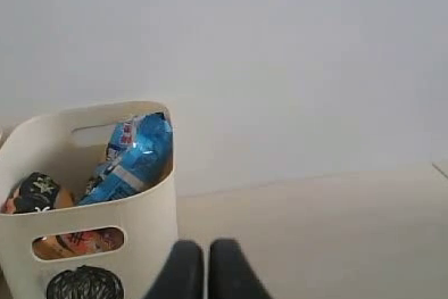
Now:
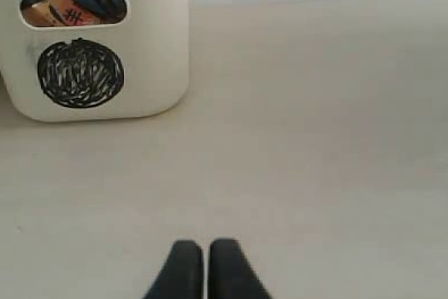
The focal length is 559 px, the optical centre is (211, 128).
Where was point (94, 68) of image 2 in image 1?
[97, 288]
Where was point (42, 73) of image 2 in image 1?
[50, 297]
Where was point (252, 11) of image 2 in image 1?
[235, 198]
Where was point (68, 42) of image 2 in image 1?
[74, 269]
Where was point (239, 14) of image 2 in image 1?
[222, 201]
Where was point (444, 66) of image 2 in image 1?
[408, 248]
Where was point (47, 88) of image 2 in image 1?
out of view
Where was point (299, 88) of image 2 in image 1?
[282, 281]
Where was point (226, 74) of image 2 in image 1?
hidden
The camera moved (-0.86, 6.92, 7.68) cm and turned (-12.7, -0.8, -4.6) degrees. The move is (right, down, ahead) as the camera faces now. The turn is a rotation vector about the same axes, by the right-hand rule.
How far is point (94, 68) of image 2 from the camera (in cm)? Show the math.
Same point in image 1: (97, 288)
Lens distortion: small
Without the rotation = (97, 288) rotated by (12.7, 0.8, 4.6) degrees = (102, 151)
Shift in y = 151 − 68 = 83 px
Pixels from centre = 151 − 128 = 23 px
Depth = (focal length × move down − pixels from centre × move ahead) / shift = (559 × 6.92 − 23 × 7.68) / 83 = (3868.28 − 176.64) / 83 = 3691.64 / 83 = 44.5 cm
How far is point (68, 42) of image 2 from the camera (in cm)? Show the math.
Same point in image 1: (74, 269)
Lens distortion: small
Without the rotation = (74, 269) rotated by (12.7, 0.8, 4.6) degrees = (80, 131)
Shift in y = 131 − 42 = 89 px
Pixels from centre = 131 − 128 = 3 px
Depth = (focal length × move down − pixels from centre × move ahead) / shift = (559 × 6.92 − 3 × 7.68) / 89 = (3868.28 − 23.04) / 89 = 3845.24 / 89 = 43.2 cm
